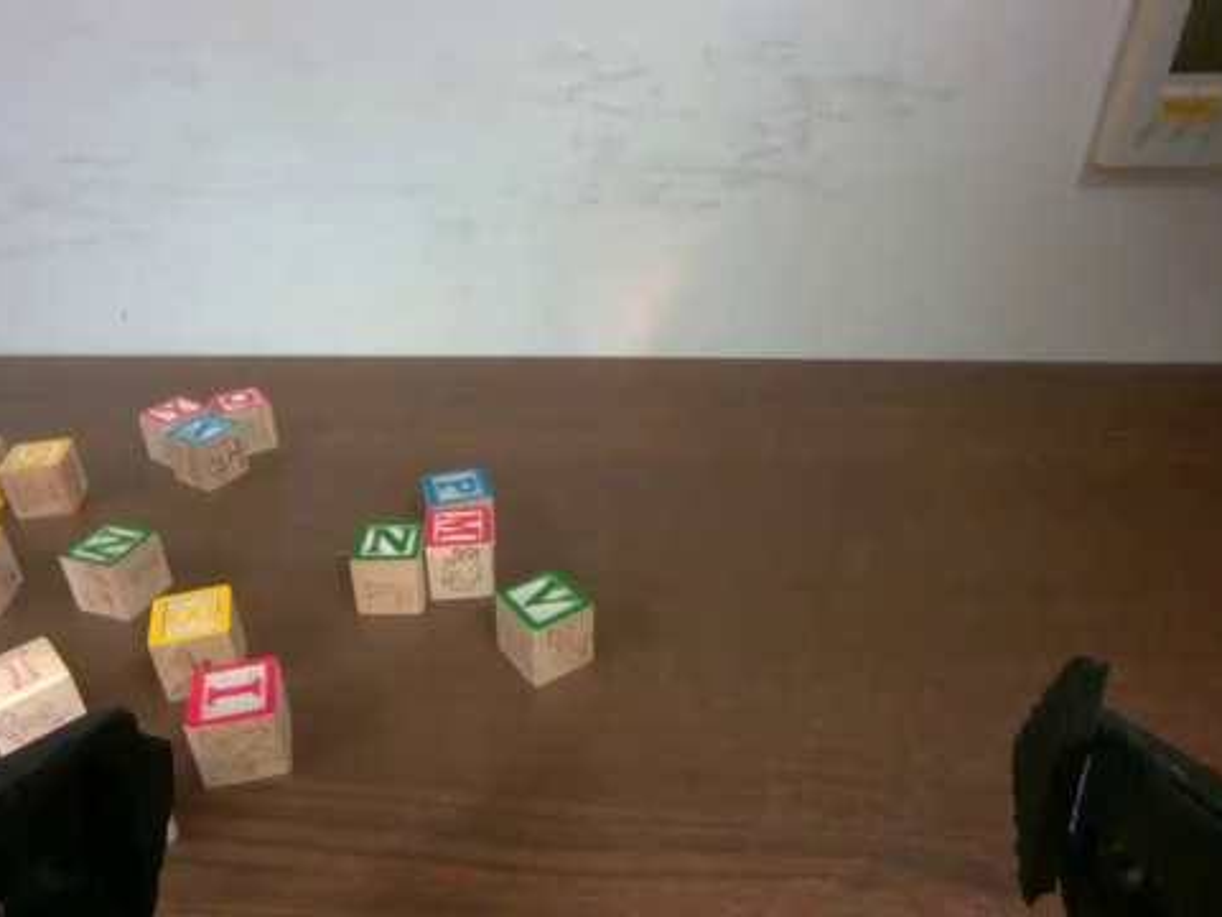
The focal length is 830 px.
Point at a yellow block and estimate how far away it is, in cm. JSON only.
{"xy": [192, 612], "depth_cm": 33.0}
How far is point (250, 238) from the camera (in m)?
0.598
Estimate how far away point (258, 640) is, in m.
0.362
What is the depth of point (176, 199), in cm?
58.4
